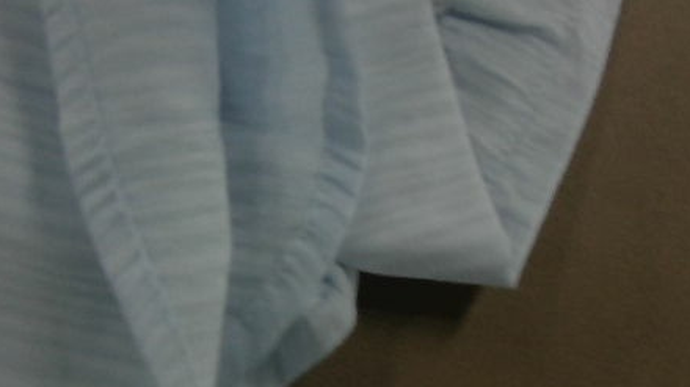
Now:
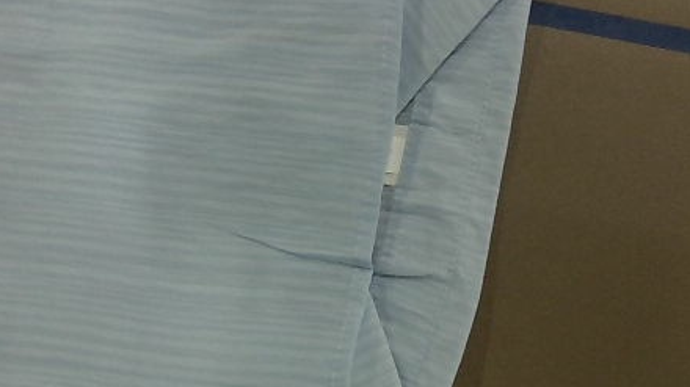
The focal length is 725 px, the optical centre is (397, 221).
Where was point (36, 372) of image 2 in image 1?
out of view
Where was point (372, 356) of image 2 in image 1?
[439, 127]
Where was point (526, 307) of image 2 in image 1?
[658, 110]
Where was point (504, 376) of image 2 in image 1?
[620, 202]
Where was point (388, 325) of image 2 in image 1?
[463, 89]
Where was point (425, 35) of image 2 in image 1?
out of view
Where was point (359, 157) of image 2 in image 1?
out of view
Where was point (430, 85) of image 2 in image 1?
out of view
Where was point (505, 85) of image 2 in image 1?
out of view
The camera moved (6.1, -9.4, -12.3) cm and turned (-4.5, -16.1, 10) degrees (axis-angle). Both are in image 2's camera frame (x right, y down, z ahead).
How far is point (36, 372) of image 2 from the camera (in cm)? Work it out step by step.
Match in image 1: out of view, so can't triangulate
Depth by eye ≈ 28.8 cm
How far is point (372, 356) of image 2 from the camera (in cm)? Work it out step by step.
Match in image 1: (439, 127)
Lens distortion: small
Corrected for the turn = (439, 127) rotated by (4.5, 16.1, -10) degrees = (630, 36)
Parallax in y = 36 - 356 = -320 px
Pixels from centre = 36 - 221 = -185 px
Depth = (focal length × move down - pixels from centre × move ahead) / parallax = (725 × (-9.4) - (-185) × (-12.3)) / (-320) = (-6815 - 2275.5) / (-320) = -9090.5 / (-320) = 28.4 cm
